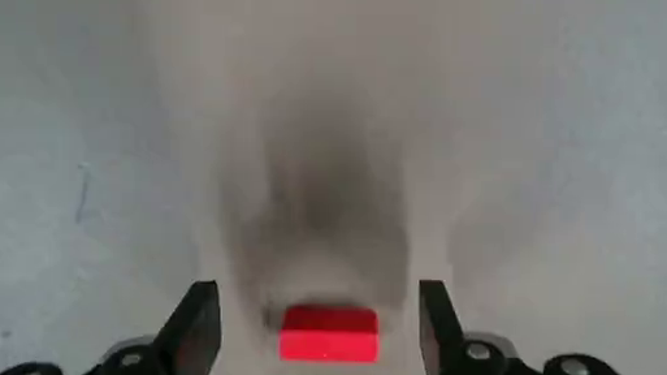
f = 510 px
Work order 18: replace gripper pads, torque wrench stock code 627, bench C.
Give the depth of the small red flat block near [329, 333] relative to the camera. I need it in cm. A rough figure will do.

Approx. 16 centimetres.

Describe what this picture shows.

A red block sits on a plain pale grey surface between two black gripper fingers, with soft shadows around it.

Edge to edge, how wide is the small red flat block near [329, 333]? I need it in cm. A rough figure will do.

Approx. 2 centimetres.

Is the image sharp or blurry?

Somewhat blurry

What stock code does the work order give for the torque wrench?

627

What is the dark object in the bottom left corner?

A black gripper finger

